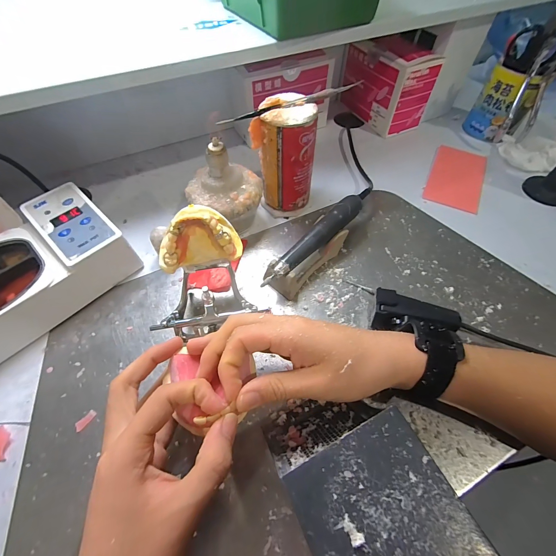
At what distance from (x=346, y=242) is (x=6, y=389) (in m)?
0.395

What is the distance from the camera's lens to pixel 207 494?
6.03 inches

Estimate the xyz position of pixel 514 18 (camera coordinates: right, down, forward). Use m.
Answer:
(0.469, -0.516, 0.542)

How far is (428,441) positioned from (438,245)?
0.231m

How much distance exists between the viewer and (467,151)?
464 mm

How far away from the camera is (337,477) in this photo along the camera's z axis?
15.2 centimetres

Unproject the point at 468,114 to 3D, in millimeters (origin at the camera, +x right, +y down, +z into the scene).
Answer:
(356, -306, 512)

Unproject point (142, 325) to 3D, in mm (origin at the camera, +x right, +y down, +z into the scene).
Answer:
(-147, 52, 295)

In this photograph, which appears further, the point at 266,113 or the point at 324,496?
the point at 266,113

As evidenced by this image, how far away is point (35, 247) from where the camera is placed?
0.952 ft

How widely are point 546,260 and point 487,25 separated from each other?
378 mm

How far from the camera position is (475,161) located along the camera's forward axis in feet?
1.477

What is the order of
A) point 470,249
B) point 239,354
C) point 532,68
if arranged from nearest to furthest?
1. point 239,354
2. point 470,249
3. point 532,68

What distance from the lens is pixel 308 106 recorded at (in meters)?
0.288

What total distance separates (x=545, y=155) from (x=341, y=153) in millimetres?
315

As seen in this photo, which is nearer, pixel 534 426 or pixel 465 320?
pixel 534 426

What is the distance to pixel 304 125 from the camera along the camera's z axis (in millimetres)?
282

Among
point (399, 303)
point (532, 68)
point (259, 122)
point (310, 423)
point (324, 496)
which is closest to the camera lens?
point (324, 496)

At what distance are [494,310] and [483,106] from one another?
37.7 cm

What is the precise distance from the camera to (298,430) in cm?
22.5

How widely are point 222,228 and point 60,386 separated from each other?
218 mm

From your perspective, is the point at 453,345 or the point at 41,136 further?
the point at 41,136

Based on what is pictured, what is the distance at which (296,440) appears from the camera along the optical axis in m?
0.217
